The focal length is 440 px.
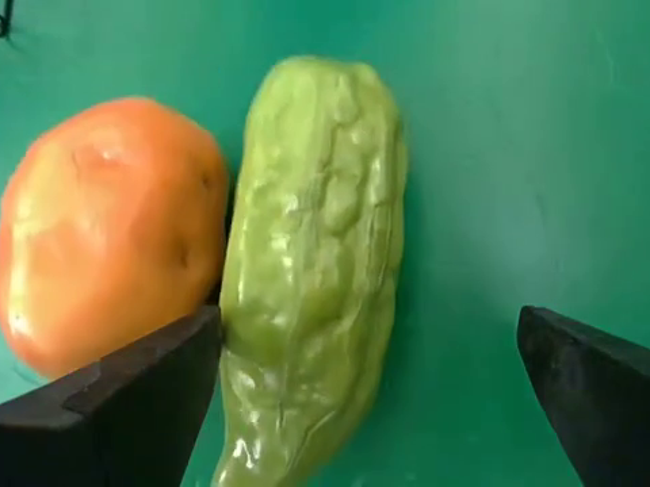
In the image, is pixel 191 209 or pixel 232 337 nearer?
pixel 232 337

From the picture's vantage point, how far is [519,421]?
0.125m

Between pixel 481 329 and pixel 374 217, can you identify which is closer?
pixel 374 217

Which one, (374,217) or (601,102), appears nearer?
(374,217)

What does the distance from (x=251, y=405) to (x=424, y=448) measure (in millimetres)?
58

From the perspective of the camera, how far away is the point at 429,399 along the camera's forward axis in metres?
0.133

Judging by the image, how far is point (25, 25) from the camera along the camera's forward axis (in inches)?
8.81

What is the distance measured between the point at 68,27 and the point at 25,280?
162 mm

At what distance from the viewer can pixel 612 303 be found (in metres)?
0.123

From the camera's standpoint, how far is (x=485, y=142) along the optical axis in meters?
0.143

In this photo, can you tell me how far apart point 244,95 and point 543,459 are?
161 mm

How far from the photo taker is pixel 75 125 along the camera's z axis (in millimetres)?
125

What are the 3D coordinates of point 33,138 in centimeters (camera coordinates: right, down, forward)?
(-13.7, -4.9, 20.7)

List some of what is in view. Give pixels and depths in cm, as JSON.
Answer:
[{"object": "bumpy green gourd", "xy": [309, 257], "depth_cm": 10.6}, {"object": "orange fruit", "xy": [106, 250], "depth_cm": 11.2}]

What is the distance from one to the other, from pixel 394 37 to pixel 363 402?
127 mm

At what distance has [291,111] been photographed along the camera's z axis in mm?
112

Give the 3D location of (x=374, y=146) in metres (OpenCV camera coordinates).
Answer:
(0.013, -0.025, 0.112)

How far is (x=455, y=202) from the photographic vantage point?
5.60 inches
